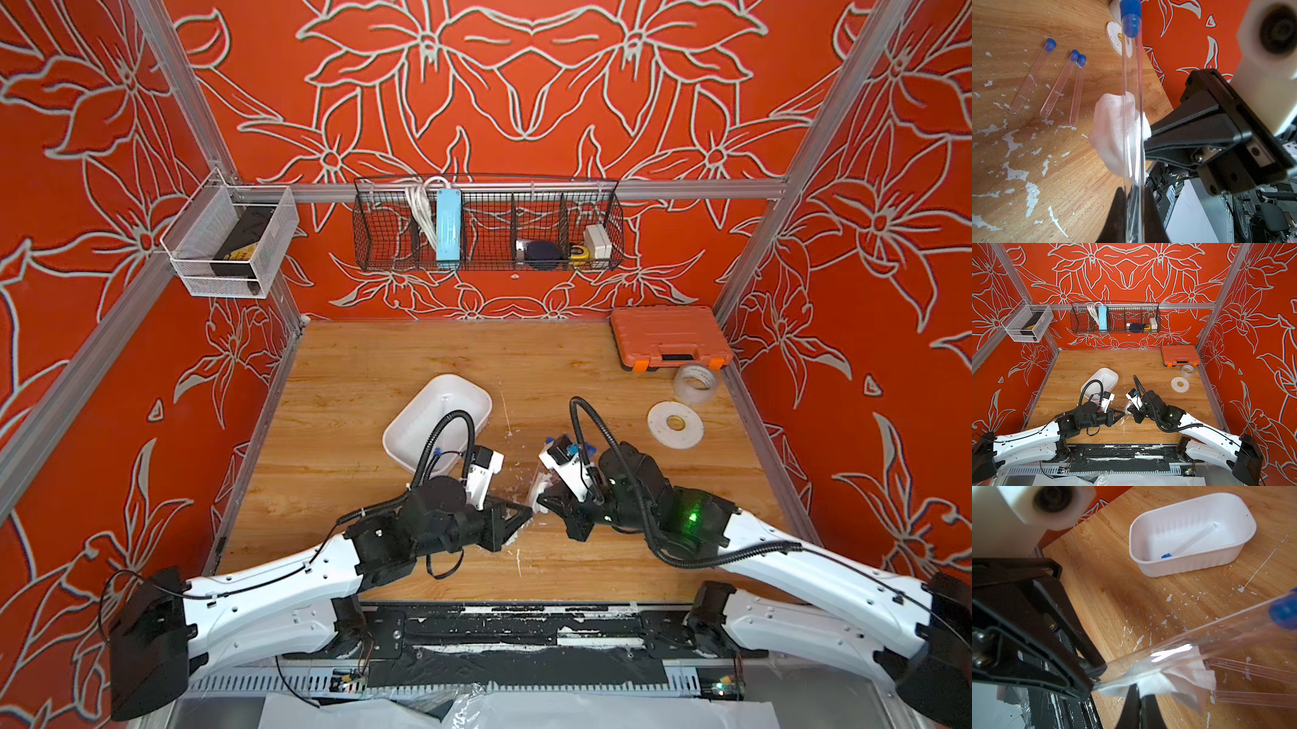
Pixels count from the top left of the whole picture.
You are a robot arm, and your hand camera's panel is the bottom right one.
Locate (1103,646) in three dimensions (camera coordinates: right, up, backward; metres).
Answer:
(-0.065, -0.077, -0.296)

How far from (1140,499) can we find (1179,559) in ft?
1.252

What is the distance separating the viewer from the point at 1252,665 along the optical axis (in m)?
0.208

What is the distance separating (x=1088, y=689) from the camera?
0.296ft

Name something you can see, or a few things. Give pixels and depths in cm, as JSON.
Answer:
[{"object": "white tray", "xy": [1192, 566], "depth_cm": 29.2}]

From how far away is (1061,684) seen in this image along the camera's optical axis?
9.3 centimetres

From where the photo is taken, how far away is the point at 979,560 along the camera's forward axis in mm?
82

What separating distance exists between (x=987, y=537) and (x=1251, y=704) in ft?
1.052

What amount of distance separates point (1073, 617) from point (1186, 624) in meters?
0.218

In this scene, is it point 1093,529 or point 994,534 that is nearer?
point 994,534

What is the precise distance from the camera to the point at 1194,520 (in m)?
0.349

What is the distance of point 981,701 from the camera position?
1.057ft

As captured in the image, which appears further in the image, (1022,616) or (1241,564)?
(1241,564)

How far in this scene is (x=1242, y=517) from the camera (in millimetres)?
266

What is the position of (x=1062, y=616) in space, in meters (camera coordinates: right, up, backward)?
(-0.052, -0.006, -0.102)

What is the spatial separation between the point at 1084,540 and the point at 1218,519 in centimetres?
42.0

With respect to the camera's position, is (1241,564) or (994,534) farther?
(1241,564)

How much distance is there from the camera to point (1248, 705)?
191 mm
